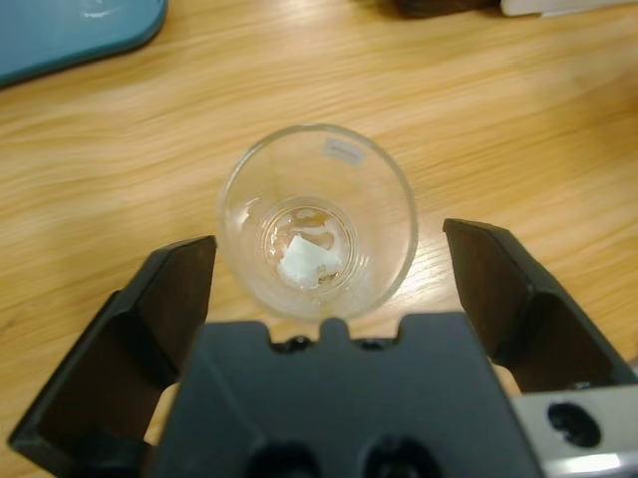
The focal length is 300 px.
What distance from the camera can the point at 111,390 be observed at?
0.070 m

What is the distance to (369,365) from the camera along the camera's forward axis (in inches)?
2.02

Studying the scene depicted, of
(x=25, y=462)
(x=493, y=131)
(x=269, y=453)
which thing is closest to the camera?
(x=269, y=453)

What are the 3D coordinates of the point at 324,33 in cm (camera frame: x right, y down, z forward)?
(-0.1, -15.2, 19.8)

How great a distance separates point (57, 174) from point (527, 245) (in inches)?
11.86

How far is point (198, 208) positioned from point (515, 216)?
21.2 cm

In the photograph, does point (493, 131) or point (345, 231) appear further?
point (493, 131)

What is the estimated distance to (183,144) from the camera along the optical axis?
0.179 metres

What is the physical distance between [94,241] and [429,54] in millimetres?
249

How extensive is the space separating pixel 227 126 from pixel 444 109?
0.147 metres

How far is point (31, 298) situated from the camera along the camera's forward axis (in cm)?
16.1

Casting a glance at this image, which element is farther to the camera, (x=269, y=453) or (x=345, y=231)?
(x=345, y=231)

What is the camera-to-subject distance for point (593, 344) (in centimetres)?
6.2

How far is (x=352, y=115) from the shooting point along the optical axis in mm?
196

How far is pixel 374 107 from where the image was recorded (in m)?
0.199

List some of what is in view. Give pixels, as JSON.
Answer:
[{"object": "glass", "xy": [317, 222]}]

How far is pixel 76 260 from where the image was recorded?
16.6 cm

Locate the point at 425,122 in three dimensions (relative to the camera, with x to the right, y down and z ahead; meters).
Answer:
(0.068, -0.093, 0.203)
